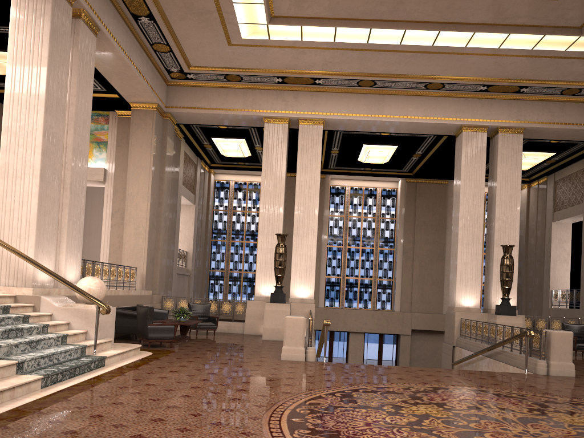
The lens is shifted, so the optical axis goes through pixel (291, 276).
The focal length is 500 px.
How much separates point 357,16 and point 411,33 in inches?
52.7

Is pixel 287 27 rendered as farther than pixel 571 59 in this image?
No

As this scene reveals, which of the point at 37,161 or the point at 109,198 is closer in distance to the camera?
the point at 37,161

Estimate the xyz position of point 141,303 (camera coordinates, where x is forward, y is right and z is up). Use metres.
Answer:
(13.60, -4.07, -0.73)

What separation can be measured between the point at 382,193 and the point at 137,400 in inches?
716

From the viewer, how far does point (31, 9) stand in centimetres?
841

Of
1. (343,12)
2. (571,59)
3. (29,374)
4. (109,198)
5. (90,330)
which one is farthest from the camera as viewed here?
(109,198)

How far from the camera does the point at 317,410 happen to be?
5.38m

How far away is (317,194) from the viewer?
14647 millimetres

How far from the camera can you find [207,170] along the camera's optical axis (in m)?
21.2

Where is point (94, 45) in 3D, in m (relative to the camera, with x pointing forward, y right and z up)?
(10.10, -3.96, 4.65)

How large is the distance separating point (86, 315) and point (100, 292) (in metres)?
0.48

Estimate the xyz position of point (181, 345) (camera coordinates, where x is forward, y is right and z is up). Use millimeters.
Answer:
(10615, -2344, -1462)

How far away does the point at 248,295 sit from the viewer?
2198cm

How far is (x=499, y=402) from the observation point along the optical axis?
6.35m

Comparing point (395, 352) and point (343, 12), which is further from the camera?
point (395, 352)

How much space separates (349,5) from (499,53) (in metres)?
4.09

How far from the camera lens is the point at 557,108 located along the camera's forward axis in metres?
14.4

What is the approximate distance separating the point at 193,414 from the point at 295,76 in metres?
11.4

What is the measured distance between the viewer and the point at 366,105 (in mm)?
14525

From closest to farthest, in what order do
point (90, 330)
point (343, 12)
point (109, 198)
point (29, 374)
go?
point (29, 374) → point (90, 330) → point (343, 12) → point (109, 198)

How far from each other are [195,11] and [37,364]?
8.53 meters

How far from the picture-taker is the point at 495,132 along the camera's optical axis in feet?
48.5
